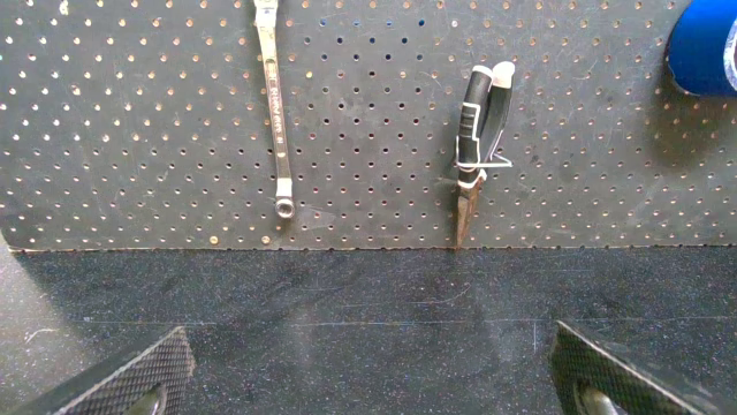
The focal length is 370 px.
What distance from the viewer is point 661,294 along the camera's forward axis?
32.6 cm

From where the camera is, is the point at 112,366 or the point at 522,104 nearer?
the point at 112,366

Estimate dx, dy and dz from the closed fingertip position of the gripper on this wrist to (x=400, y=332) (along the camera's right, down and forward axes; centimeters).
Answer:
(3.1, 6.1, 19.4)

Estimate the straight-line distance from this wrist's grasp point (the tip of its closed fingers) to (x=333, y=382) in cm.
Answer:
17.8

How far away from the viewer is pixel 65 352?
273 mm

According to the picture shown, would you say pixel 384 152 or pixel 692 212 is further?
pixel 692 212

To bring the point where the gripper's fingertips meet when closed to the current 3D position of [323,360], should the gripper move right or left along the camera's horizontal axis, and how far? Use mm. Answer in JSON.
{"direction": "left", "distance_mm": 27}

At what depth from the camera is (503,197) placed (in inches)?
14.10

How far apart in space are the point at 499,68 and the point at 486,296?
0.190 m

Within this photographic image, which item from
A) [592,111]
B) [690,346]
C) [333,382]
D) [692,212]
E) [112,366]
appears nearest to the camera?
[112,366]

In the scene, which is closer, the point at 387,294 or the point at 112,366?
the point at 112,366

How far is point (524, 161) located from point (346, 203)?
170 mm

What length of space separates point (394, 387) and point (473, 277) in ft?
0.457

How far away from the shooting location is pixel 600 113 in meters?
0.323

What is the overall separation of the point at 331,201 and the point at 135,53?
0.202m

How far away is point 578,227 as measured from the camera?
374 mm

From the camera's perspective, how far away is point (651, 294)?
325mm

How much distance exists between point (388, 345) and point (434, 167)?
161mm

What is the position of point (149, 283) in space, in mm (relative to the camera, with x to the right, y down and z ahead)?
(-193, 68, 338)

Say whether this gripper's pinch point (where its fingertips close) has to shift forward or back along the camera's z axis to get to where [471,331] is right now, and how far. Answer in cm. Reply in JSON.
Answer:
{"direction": "forward", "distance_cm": 19.5}

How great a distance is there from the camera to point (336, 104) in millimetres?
318

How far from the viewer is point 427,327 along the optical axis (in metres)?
0.294

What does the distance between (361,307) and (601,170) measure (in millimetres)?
257

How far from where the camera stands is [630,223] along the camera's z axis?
371 millimetres

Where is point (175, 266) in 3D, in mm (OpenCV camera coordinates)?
(-178, 56, 358)

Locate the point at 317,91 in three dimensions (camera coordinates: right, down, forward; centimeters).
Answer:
(-3.6, -9.8, 31.3)

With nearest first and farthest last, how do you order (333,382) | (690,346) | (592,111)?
(333,382)
(690,346)
(592,111)
